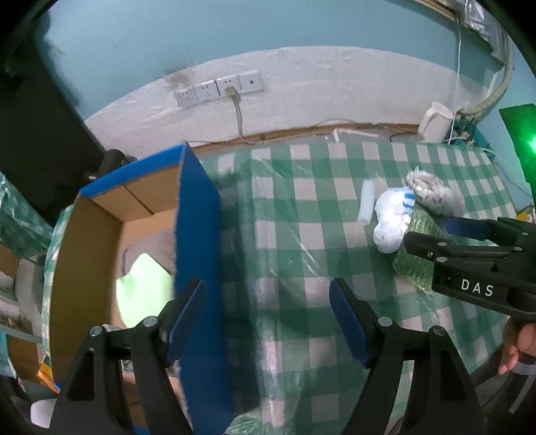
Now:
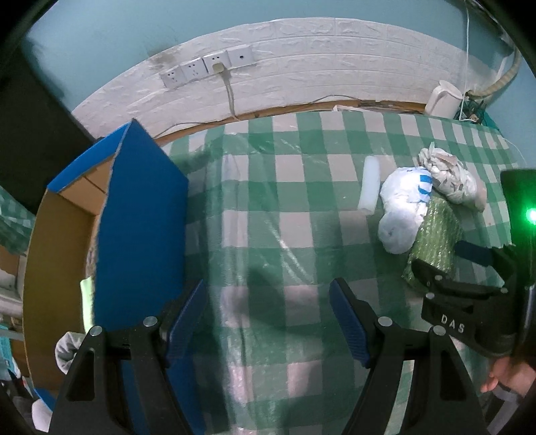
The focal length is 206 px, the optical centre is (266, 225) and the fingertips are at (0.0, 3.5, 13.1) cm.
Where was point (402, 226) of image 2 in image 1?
[391, 232]
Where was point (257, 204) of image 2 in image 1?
[282, 216]
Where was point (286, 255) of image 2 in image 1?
[305, 254]
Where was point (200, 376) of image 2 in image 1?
[232, 357]
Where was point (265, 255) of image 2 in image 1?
[289, 255]
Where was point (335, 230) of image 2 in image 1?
[341, 236]
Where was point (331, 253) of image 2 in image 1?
[338, 253]
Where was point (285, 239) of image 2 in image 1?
[304, 242]
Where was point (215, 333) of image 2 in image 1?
[251, 316]
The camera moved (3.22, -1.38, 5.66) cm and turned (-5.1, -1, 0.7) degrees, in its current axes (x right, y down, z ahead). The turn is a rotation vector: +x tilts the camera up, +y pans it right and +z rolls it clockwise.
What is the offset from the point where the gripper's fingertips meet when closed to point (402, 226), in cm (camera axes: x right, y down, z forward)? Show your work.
Same point in image 1: (391, 232)
Lens distortion: noticeable, but triangulation still works here
Corrected for the turn = (391, 232) rotated by (5.1, 1, -0.7) degrees = (396, 212)
Disparity in y = 212 - 226 = -14 px
Pixels from centre = 212 - 225 = -13 px
Depth = (focal length * move down - pixels from centre * move ahead) / disparity = (206 * (-1.38) - (-13) * 5.66) / (-14) = (-284.28 - (-73.58)) / (-14) = -210.7 / (-14) = 15.0 cm
Right of the camera: about 11.8 cm
Down from the camera: about 0.1 cm
From the fingertips = (right, down, depth) - fingertips = (11.8, 0.1, 15.0) - (0.0, 3.5, 13.1) = (11.8, -3.4, 1.9) cm
If I closed now, would that point be between the fingertips? no
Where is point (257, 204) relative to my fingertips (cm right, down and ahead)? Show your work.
Same point in image 1: (282, 216)
Lens distortion: small
Corrected for the turn = (282, 216) rotated by (5.1, 1, -0.7) degrees = (286, 197)
Disparity in x = 286 - 257 = 29 px
Pixels from centre = 286 - 266 = 20 px
Depth = (focal length * move right - pixels from centre * move ahead) / disparity = (206 * 3.22 - 20 * 5.66) / 29 = (663.32 - 113.2) / 29 = 550.12 / 29 = 19.0 cm
Right of the camera = (x - centre x) * depth / focal length = (257 - 266) * 19.0 / 206 = -0.8 cm
Down from the camera = (y - centre y) * depth / focal length = (204 - 225) * 19.0 / 206 = -1.9 cm
From the fingertips = (right, down, depth) - fingertips = (-0.8, -1.9, 19.0) - (0.0, 3.5, 13.1) = (-0.8, -5.4, 5.9) cm
If I closed now, would that point be between the fingertips? no
